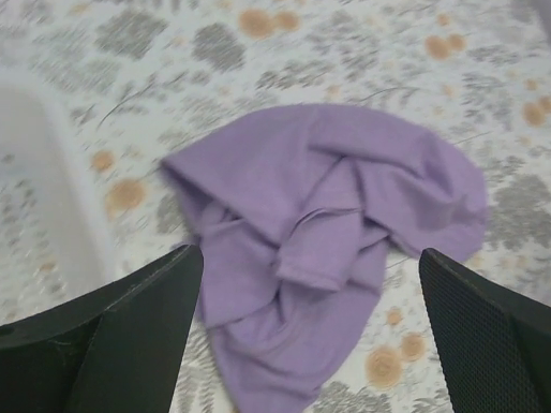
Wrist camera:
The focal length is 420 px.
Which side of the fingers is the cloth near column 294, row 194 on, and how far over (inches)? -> Left by 0.6 inches
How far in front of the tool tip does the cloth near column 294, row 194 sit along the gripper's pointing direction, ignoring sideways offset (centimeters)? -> 17.5 centimeters
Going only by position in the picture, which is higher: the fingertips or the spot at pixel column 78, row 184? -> The spot at pixel column 78, row 184
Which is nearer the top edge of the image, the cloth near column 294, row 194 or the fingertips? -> The cloth near column 294, row 194
